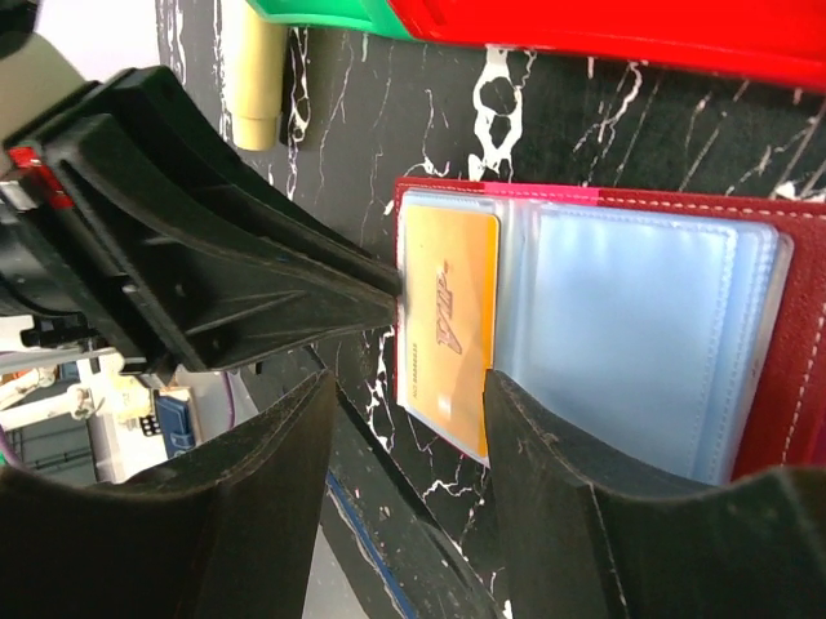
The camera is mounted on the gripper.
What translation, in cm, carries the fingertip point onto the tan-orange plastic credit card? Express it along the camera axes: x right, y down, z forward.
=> (1.5, -4.4, 2.7)
